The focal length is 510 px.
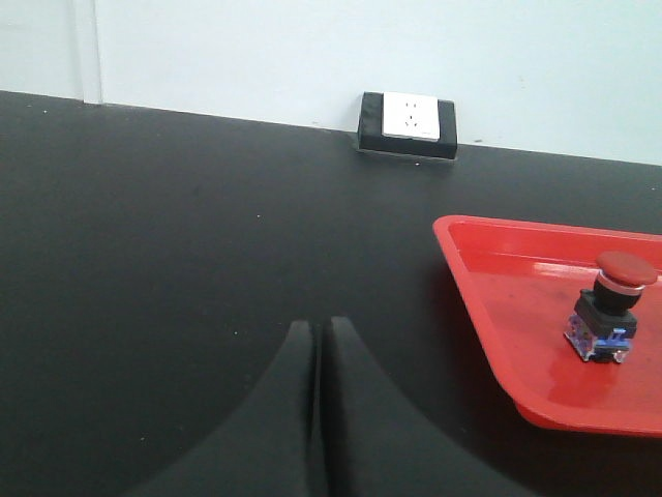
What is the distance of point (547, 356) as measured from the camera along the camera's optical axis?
37.6 centimetres

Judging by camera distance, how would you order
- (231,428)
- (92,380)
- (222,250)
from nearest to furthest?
1. (231,428)
2. (92,380)
3. (222,250)

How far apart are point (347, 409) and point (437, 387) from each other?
0.914 ft

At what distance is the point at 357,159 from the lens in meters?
0.728

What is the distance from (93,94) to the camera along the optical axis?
0.825 meters

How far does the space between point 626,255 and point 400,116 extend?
18.24 inches

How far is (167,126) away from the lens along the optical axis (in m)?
0.764

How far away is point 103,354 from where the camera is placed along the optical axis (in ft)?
1.098

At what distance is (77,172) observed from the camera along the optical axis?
1.914ft

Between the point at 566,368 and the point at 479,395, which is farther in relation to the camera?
the point at 566,368

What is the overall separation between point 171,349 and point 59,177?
0.320m

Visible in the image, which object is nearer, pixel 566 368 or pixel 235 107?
pixel 566 368

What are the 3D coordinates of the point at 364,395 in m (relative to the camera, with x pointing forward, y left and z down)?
(0.084, -0.007, 0.028)

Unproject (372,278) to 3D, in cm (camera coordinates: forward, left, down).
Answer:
(45.2, -4.6, 4.6)

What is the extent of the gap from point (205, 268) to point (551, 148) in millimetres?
661

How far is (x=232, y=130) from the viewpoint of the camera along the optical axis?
78.2 cm

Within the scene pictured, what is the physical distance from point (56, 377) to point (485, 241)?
384mm

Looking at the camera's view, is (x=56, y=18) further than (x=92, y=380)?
Yes

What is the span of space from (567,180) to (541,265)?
0.977ft

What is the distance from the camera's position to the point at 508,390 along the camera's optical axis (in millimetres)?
298

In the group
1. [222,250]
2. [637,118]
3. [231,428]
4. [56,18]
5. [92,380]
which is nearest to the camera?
[231,428]

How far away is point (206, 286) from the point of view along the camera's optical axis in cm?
41.4

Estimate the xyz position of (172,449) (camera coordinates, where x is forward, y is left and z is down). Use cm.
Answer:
(27.8, 8.1, 12.1)
